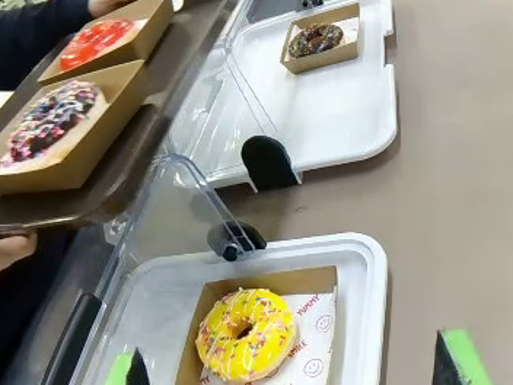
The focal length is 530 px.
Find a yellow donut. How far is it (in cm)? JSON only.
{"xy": [244, 343], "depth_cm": 45.2}
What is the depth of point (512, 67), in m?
0.637
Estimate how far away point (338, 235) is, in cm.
51.1
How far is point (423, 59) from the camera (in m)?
0.727
